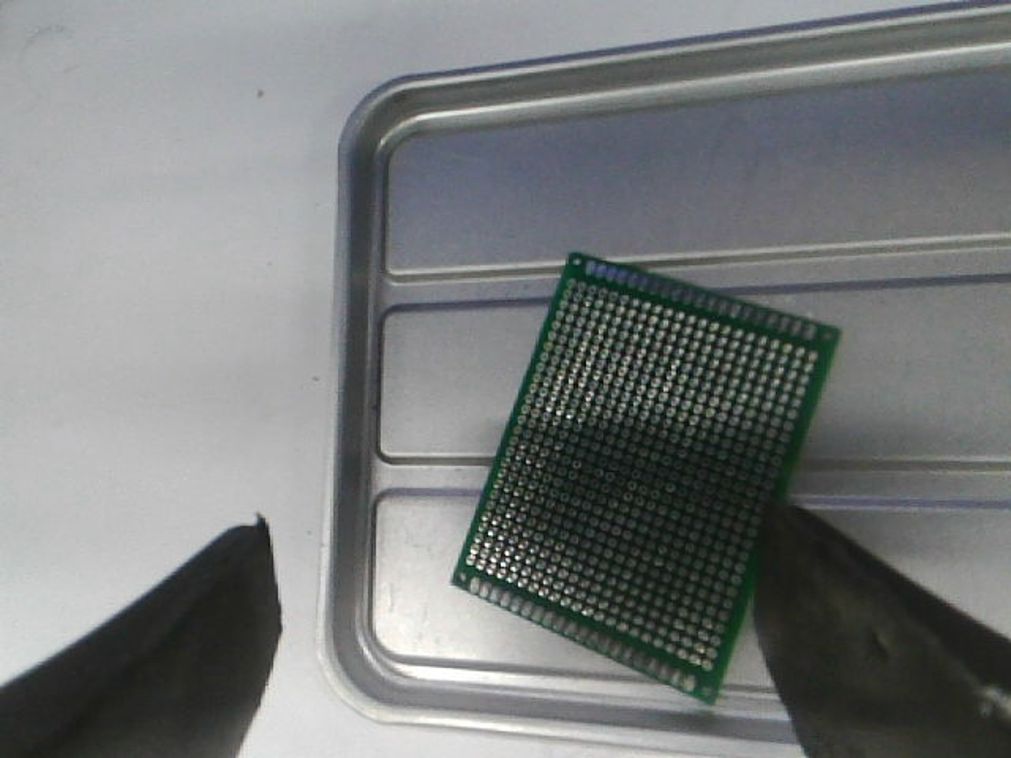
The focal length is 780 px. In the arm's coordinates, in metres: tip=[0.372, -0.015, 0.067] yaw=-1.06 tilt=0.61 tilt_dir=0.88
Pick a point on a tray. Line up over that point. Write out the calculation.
Tray: at (815, 172)
Going straight down, the gripper lands at: (581, 557)
Error right in the picture: about 0.055 m
Error up in the picture: about 0.082 m
Picture right, in the arm's axes = (cos(yaw), sin(yaw)) = (cos(-1.06), sin(-1.06)) = (0.489, -0.872)
Picture up, in the arm's axes = (-sin(yaw), cos(yaw)) = (0.872, 0.489)
Move = error right * picture right + error up * picture up = 0.055 * (0.489, -0.872) + 0.082 * (0.872, 0.489) = (0.098, -0.008) m
Target = tip + move = (0.372, -0.015) + (0.098, -0.008) = (0.470, -0.023) m
Distance to move = sqrt(0.098^2 + (-0.008)^2) = 0.098 m
Already lined up (within 0.02 m)? 0.098 >= 0.02, so no
